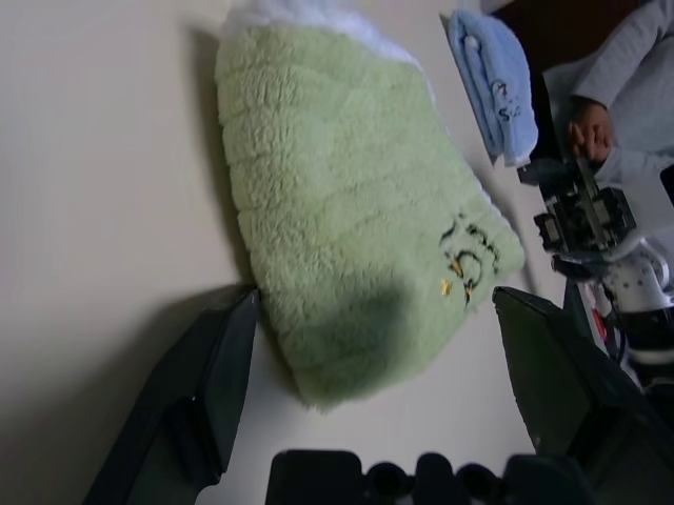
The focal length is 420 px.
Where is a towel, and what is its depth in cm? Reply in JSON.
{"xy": [377, 241], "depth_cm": 14.8}
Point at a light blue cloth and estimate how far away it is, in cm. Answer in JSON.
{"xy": [488, 52], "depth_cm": 42.2}
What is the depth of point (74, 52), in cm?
10.4
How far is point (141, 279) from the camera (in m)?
0.105
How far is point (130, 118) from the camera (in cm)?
11.3
